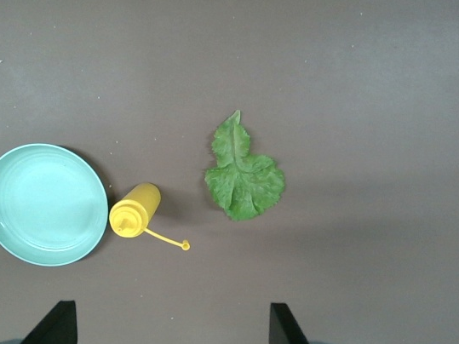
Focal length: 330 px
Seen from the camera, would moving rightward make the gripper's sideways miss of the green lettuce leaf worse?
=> No
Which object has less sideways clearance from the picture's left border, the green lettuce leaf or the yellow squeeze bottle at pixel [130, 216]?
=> The yellow squeeze bottle
